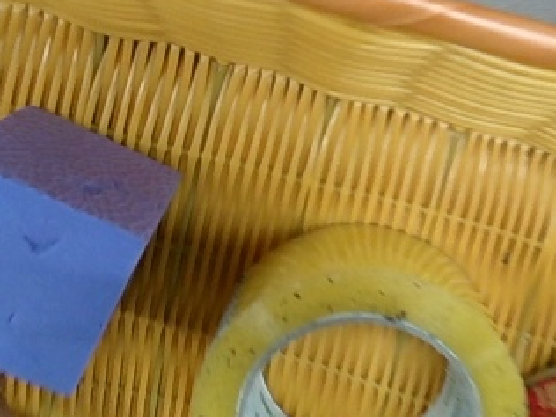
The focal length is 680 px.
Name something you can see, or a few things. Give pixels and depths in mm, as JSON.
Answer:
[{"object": "tape", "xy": [361, 393], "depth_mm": 275}]

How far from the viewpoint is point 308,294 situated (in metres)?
0.214

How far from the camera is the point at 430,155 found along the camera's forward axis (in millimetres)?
243

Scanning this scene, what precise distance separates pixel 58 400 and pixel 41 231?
0.359 ft

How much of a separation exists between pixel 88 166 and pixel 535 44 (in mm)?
139

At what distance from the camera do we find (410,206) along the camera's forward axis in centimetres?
24.9

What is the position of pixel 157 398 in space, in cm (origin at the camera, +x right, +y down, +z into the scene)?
(-4.8, 7.6, 27.9)

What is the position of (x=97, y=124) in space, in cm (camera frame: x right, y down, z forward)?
(-6.5, -3.1, 25.0)

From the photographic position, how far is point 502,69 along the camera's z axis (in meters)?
0.181

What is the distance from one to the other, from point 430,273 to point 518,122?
0.188 feet

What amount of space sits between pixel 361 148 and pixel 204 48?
0.213 ft

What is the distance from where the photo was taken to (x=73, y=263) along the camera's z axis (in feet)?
0.654

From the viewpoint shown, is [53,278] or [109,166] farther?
[109,166]

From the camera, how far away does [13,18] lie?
238mm

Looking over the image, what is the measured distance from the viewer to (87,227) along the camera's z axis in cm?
19.6

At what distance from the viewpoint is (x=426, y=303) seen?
0.211m

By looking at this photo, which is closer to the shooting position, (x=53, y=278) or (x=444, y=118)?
(x=53, y=278)
